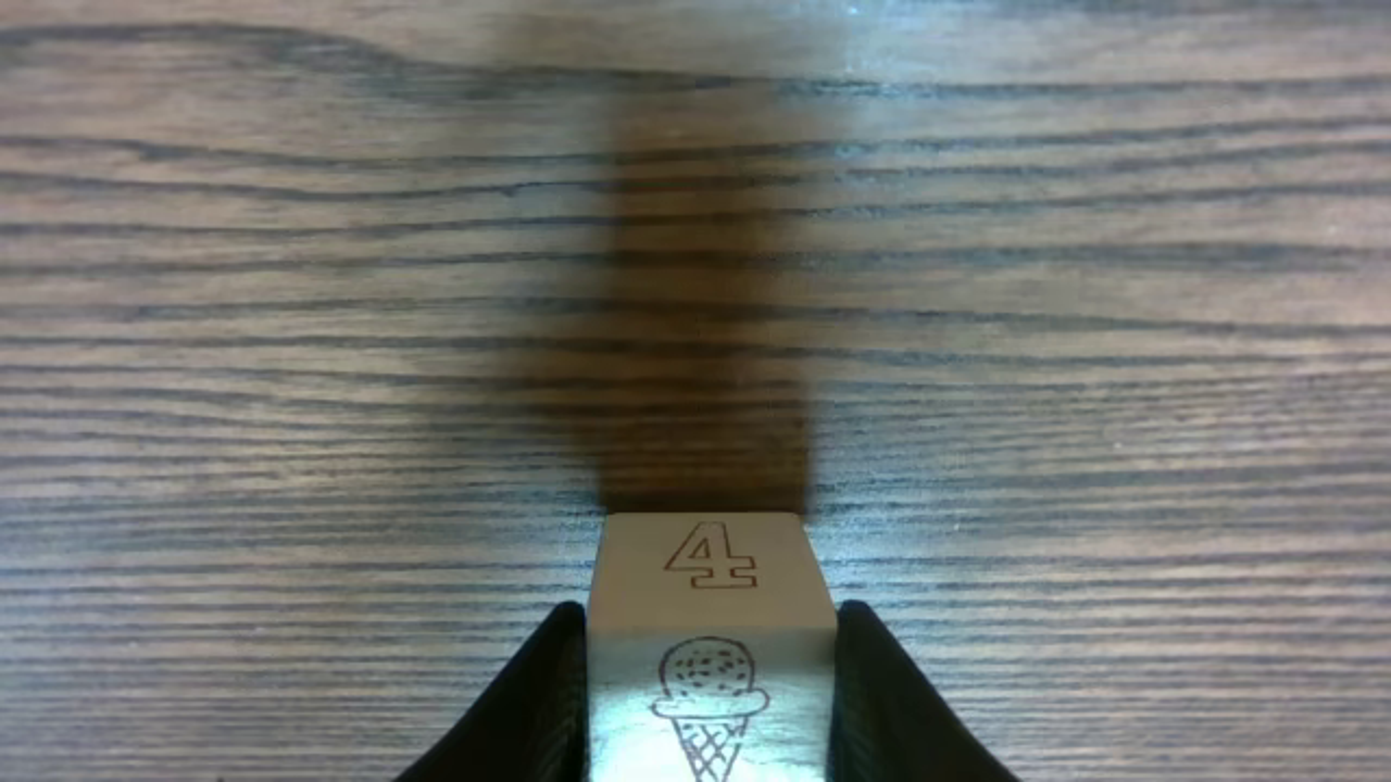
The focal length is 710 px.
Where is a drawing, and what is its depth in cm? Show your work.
Location: (711, 698)
Edge pixels: (674, 729), (753, 679)
Apparent size = sqrt((753 - 674)^2 + (729 - 679)^2) = 93 px
True size: about 1.2 cm
Distance = focal length * true size / apparent size = 710 * 1.2 / 93 = 9.2 cm
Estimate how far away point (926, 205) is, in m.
0.095
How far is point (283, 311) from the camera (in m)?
0.102
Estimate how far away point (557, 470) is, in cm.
11.0
